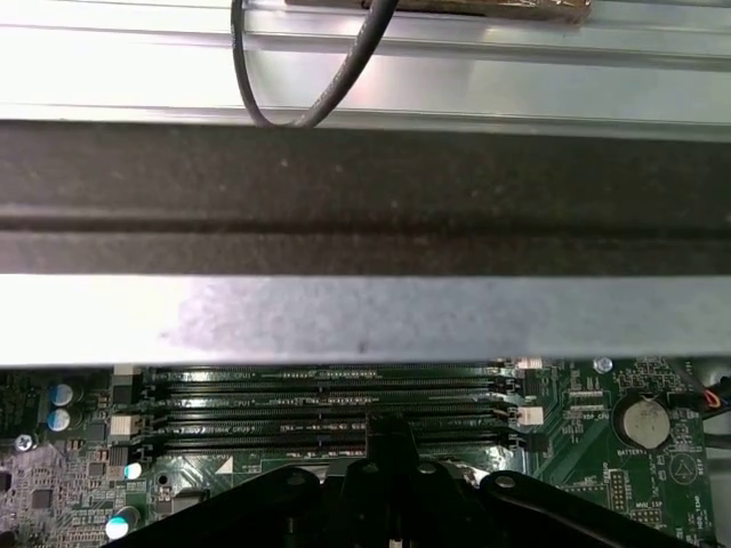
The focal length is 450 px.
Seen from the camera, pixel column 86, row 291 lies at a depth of 3.4 centimetres.
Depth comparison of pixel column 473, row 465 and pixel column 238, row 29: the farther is pixel column 238, row 29.
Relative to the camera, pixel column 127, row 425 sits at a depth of 15.6 centimetres.
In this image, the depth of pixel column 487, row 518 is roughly 8.5 centimetres.
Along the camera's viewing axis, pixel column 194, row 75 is 22.2 centimetres out.
